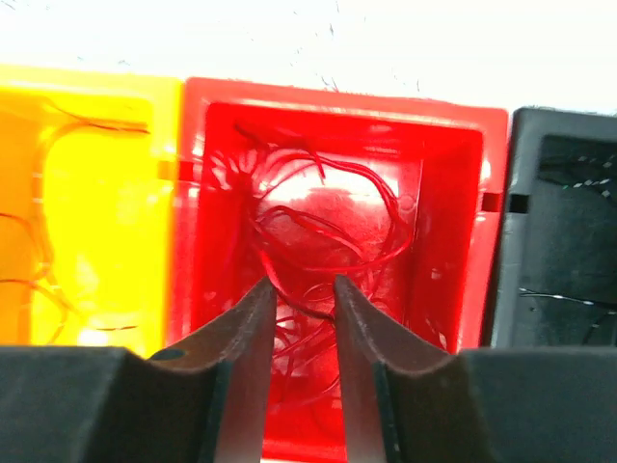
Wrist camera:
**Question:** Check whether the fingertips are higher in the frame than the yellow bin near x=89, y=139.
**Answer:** No

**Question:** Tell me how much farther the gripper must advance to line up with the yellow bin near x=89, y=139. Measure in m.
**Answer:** 0.097 m

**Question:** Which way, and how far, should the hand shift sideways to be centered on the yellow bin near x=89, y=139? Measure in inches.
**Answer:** Left by 4.9 in

